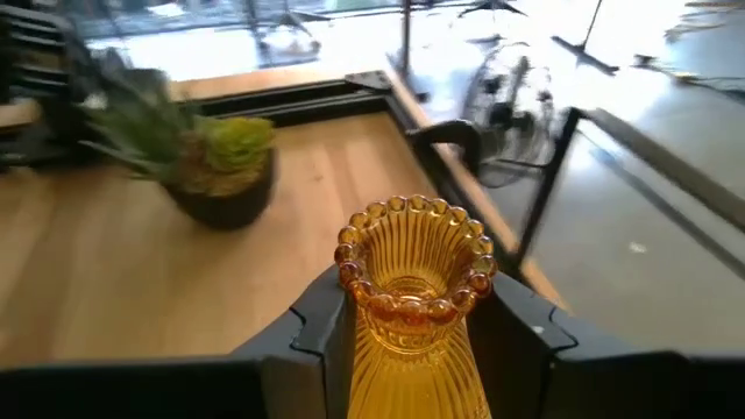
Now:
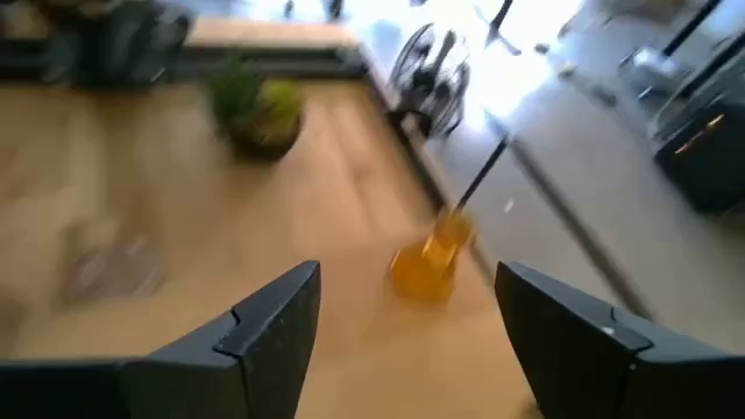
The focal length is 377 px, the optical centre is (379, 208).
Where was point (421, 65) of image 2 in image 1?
[495, 101]
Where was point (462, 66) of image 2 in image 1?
[544, 93]
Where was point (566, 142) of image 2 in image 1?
[705, 157]
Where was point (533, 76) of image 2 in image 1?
[644, 89]
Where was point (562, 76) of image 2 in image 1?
[682, 82]
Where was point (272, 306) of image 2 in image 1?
on the gripper
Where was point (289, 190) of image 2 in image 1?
[261, 261]
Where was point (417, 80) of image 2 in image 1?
[493, 118]
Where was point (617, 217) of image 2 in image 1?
out of view
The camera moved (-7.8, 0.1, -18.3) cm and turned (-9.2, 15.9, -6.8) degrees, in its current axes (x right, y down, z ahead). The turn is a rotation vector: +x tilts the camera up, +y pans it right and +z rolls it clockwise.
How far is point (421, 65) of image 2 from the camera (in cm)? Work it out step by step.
Match in image 1: (495, 101)
Lens distortion: small
Without the rotation = (495, 101) rotated by (9.2, -15.9, 6.8) degrees = (406, 48)
Shift in y = 48 − 65 = -17 px
Pixels from centre = 48 − 208 = -160 px
Depth = (focal length × move down − pixels from centre × move ahead) / shift = (377 × 0.1 − (-160) × (-18.3)) / (-17) = (37.7 − 2928) / (-17) = -2890.3 / (-17) = 170.0 cm
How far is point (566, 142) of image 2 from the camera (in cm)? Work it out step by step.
Match in image 1: (705, 157)
Lens distortion: small
Without the rotation = (705, 157) rotated by (9.2, -15.9, 6.8) degrees = (566, 136)
Shift in y = 136 − 142 = -6 px, too small to triangulate
Depth ≈ 236.6 cm
